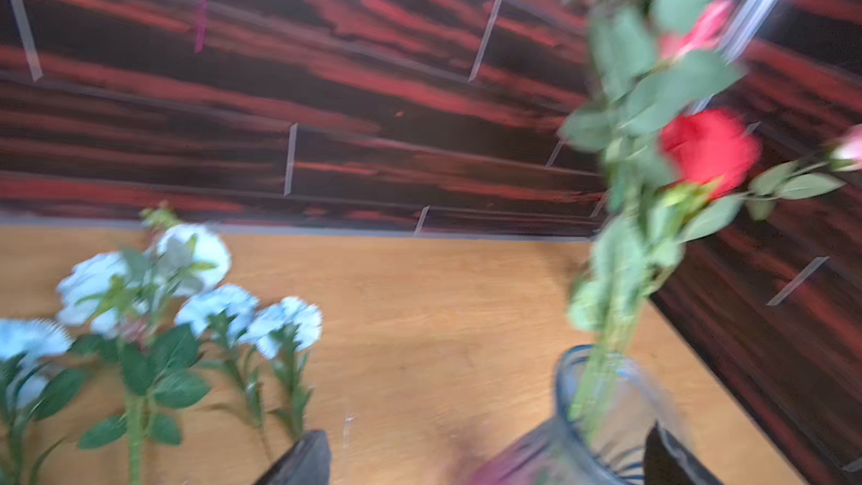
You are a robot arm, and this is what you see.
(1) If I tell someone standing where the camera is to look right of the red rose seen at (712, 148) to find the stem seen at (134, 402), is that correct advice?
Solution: No
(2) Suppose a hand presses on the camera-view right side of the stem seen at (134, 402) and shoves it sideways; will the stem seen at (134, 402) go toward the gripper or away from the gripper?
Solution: Away from the gripper
